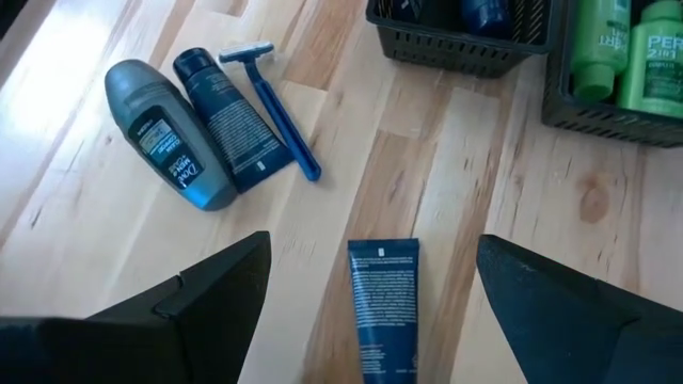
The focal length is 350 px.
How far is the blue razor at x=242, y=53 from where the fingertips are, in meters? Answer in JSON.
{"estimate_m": 0.204}
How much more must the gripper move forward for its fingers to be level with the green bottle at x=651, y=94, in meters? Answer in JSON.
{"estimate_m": 0.132}
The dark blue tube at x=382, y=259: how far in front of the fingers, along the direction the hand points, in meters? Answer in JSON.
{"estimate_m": 0.094}
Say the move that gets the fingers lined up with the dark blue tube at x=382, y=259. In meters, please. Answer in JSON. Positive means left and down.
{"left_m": -0.014, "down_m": 0.057}
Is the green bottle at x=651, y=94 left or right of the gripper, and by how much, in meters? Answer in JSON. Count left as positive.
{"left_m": -0.186}
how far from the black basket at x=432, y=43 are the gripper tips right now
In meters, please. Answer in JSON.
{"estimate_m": 0.168}
